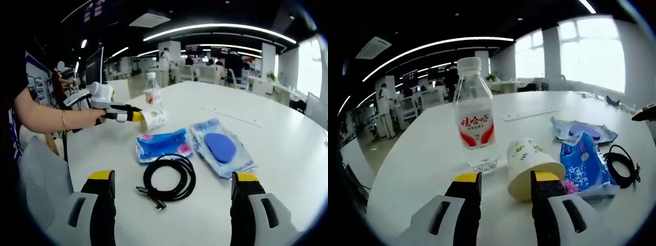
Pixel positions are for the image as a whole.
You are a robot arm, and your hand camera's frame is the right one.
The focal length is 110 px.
Say which is more distant from the camera: the blue snack packet at (582, 165) or the paper cup at (528, 165). Answer: the blue snack packet
Say which is more distant from the camera: the white table at (420, 159) or the spot at (533, 71). Answer: the spot at (533, 71)
Say which is more distant from the camera: the spot at (419, 98) or the spot at (487, 104). Answer: the spot at (419, 98)
Say which is more distant from the camera: the spot at (565, 154) or the spot at (435, 88). Answer: the spot at (435, 88)
Let me know the depth of the spot at (576, 85). Measure in millimeters. Answer: 2030 mm
I'm wondering how far the spot at (487, 104) is from the white table at (420, 159). Measure in millimeters. Answer: 220 mm
